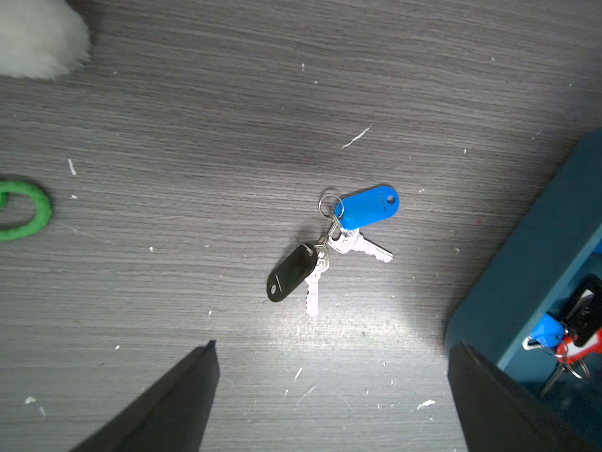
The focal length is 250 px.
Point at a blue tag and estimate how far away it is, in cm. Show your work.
Pixel: (371, 206)
Edge pixels: (341, 217), (398, 197)
Size in pixels = √((398 − 341)² + (217 − 197)²) = 60 px
Actual size ≈ 4.5 cm
Distance = focal length × actual size / size in pixels = 250 × 4.5 / 60 = 18.8 cm
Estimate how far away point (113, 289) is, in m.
0.18
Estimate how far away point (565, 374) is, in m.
0.22
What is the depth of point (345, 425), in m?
0.21
